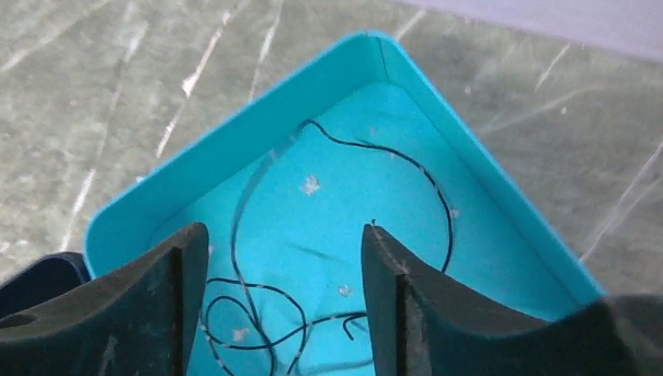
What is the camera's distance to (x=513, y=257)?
0.238 meters

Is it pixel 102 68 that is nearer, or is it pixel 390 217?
pixel 390 217

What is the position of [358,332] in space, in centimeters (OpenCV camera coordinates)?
(1.3, 7.3, 24.5)

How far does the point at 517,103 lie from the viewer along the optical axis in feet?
0.849

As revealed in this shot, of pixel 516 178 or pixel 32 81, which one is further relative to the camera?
pixel 32 81

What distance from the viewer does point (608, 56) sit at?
0.255m

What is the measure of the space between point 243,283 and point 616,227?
0.624 ft

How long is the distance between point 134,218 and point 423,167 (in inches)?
6.21

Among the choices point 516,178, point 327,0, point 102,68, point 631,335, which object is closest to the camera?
point 631,335

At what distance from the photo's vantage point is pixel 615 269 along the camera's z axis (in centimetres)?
23.1

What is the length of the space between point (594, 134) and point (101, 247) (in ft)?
0.838

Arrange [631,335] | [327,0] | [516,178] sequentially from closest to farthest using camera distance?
[631,335]
[516,178]
[327,0]

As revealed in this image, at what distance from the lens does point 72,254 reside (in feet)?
0.753

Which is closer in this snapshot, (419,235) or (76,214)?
(419,235)

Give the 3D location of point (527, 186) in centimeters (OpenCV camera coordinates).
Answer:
(9.9, -0.1, 24.8)

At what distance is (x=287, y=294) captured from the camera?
0.844 feet

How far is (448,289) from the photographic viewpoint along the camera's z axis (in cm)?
9.2

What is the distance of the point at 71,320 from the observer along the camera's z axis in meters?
0.072

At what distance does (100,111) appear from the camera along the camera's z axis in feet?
1.037

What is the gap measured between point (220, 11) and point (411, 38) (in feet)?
0.427

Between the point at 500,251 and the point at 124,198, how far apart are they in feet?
0.616

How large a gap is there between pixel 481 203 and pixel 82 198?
246 mm

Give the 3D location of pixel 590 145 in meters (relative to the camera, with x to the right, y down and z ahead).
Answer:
(0.130, -0.022, 0.246)
